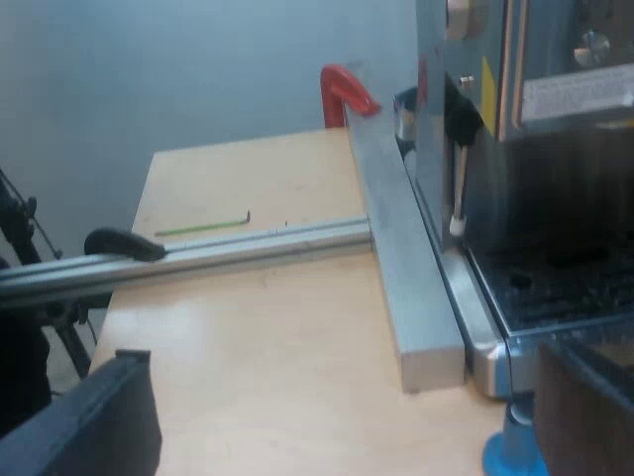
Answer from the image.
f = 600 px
which nearer the rail at pixel (249, 243) or the metal block at pixel (407, 268) ... the metal block
range to the table at pixel (277, 347) ... 560 millimeters
the blue tamper at pixel (510, 448) observed depth ... 406 millimeters
farther target (the surface at (246, 171), the surface at (123, 324)) ... the surface at (246, 171)
